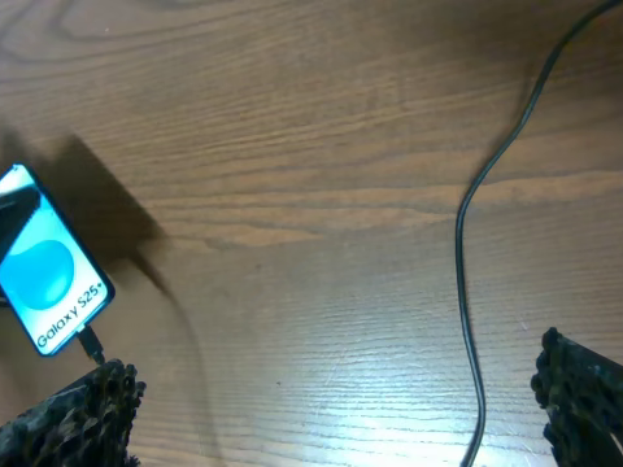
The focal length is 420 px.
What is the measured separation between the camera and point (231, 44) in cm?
35.7

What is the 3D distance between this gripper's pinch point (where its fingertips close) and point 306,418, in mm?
259

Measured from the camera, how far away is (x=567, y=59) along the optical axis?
0.274 metres

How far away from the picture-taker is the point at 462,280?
29.3cm

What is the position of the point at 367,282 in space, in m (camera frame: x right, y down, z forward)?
(0.042, 0.036, 0.315)

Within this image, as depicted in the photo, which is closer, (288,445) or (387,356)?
(387,356)

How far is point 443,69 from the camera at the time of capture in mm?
301

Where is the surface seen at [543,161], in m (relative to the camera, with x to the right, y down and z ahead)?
(0.156, -0.048, 0.278)

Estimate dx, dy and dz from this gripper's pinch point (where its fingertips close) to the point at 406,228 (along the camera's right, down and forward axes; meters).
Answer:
(0.068, -0.038, 0.212)

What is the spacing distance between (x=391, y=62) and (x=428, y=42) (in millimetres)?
30

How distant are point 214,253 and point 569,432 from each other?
12.16 inches

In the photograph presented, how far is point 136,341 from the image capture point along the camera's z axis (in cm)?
38.3

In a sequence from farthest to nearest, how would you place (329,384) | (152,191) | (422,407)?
(152,191) → (329,384) → (422,407)

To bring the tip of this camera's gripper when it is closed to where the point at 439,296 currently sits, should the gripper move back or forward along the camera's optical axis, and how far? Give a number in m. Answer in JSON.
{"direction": "forward", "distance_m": 0.203}

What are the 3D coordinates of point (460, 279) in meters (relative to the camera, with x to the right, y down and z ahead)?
(0.105, 0.032, 0.294)

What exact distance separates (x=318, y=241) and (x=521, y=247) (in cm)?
14.4

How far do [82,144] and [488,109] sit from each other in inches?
14.37

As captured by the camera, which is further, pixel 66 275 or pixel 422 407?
pixel 66 275

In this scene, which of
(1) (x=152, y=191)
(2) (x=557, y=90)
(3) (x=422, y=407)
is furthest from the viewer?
(1) (x=152, y=191)

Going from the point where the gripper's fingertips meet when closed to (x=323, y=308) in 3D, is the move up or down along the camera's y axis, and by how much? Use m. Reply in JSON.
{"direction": "down", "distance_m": 0.023}

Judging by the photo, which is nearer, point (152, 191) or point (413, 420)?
point (413, 420)

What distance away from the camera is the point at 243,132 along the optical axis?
352mm

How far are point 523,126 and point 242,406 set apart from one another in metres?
0.302

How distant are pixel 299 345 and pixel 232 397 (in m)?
0.076

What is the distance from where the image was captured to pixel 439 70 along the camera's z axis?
0.990ft

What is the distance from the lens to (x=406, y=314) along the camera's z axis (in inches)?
12.02

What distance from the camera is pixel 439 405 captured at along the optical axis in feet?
0.974
